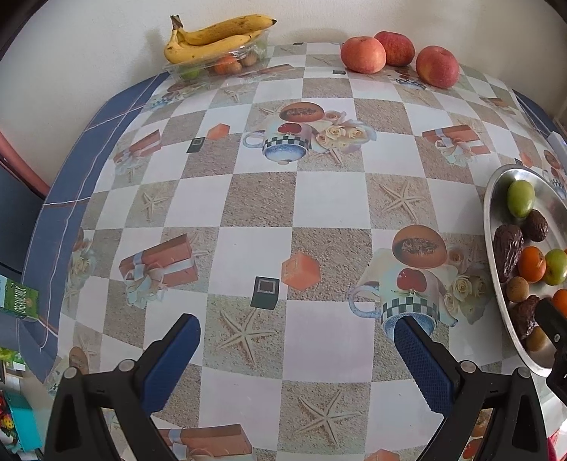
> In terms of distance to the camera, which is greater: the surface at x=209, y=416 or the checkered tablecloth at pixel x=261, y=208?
The checkered tablecloth at pixel x=261, y=208 is the farther one.
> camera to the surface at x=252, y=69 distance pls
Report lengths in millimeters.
Somewhere near 333 mm.
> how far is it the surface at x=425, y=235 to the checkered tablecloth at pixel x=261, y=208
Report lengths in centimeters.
Roughly 14.6 cm.
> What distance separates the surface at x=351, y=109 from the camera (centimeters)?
Estimated at 24.5 cm.
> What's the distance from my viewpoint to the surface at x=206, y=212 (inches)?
8.4 in.
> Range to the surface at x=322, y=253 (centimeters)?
It's about 18.0 cm away.
